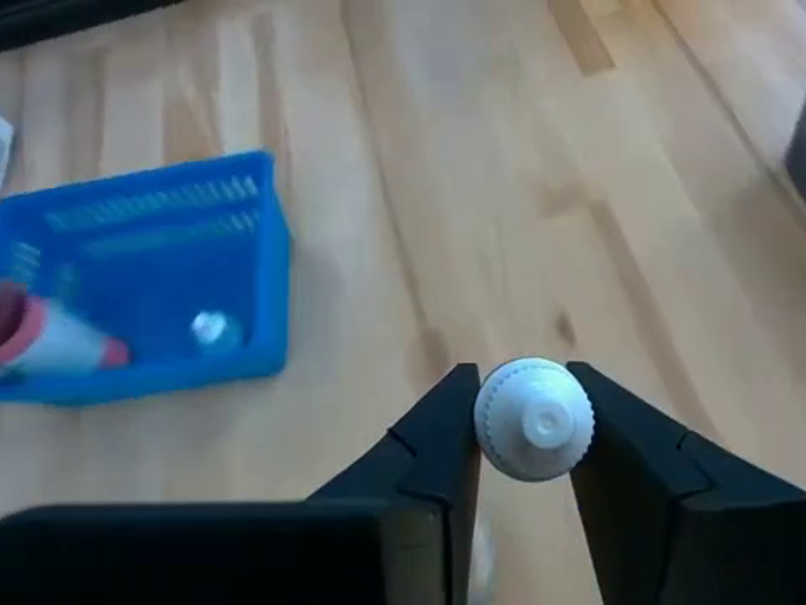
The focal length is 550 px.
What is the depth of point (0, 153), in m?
0.37
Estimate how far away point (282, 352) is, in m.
0.28
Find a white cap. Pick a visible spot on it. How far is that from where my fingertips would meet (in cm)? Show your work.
Where the fingertips would meet: at (533, 394), depth: about 10.9 cm
White cap: at (534, 417), depth: about 7.9 cm
Forward = object depth - fingertip depth = 7.9 - 10.9 = -3.0 cm
Right of the fingertips: about -0.3 cm
Down from the fingertips: about -0.2 cm
Distance = sqrt(forward^2 + right^2 + down^2) = sqrt((-3.0)^2 + (-0.3)^2 + (-0.2)^2) = 3.0 cm
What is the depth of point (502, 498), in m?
0.25
